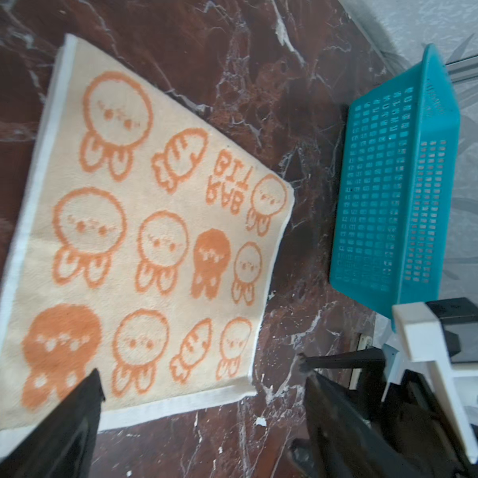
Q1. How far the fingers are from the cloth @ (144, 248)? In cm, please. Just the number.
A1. 14.5

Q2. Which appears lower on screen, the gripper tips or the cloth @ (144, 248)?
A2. the gripper tips

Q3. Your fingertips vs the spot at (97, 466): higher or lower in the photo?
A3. higher

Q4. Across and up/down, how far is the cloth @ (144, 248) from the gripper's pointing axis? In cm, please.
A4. 4.6 left and 2.0 down

